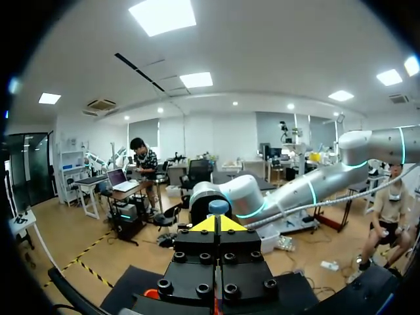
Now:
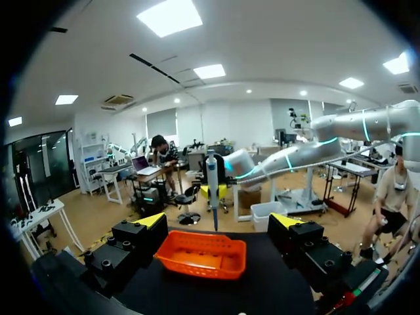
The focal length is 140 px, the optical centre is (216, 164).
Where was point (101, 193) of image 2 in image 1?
[78, 205]
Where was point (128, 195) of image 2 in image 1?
[104, 211]
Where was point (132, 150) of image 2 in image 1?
[110, 161]
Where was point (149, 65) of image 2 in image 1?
[134, 69]
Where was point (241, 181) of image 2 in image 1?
[249, 224]
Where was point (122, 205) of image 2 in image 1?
[99, 220]
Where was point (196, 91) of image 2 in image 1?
[181, 101]
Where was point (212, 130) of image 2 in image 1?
[194, 143]
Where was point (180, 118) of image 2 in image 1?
[162, 129]
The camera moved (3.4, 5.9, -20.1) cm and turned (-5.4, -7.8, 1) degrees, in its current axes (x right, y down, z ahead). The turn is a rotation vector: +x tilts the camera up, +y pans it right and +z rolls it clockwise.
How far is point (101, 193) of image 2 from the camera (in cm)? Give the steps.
Match in image 1: (78, 205)
Lens distortion: too large to triangulate
Depth by eye ≈ 287.5 cm
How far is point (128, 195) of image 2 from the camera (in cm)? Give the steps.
Match in image 1: (104, 211)
Lens distortion: too large to triangulate
Depth by eye ≈ 282.7 cm
